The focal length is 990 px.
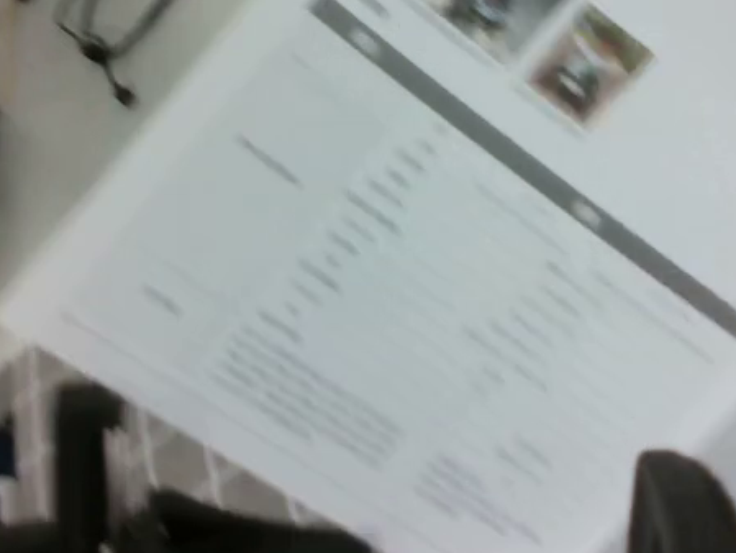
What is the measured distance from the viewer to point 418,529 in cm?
29.3

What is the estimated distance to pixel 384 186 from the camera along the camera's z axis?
26.7 centimetres

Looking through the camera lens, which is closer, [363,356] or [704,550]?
[704,550]

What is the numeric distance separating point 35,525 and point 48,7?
1.957ft

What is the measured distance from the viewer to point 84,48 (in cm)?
68.6

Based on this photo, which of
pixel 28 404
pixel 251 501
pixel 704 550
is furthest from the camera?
pixel 28 404

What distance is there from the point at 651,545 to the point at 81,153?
2.011 ft

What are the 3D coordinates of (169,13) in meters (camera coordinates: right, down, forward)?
(-0.129, -0.171, 0.648)

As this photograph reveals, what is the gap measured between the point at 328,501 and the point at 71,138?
0.457m

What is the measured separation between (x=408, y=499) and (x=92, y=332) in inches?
4.00

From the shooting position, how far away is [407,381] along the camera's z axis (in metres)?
0.280

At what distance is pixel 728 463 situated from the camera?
291 mm

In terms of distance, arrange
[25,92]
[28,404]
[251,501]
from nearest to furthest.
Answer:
[251,501], [28,404], [25,92]

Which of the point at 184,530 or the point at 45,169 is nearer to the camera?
the point at 184,530

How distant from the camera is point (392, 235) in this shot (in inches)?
10.63

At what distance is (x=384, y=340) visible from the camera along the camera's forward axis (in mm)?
276

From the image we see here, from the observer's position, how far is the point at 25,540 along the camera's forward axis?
10.38 inches

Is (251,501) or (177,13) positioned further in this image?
(177,13)

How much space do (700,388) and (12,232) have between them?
51.8cm

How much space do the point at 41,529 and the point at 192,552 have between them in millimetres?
45

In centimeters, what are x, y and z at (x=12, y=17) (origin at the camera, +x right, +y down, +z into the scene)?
(-29.1, -21.2, 81.5)

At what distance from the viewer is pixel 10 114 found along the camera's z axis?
2.457 feet

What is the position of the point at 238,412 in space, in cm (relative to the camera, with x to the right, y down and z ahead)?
(-3.6, 3.8, 27.9)
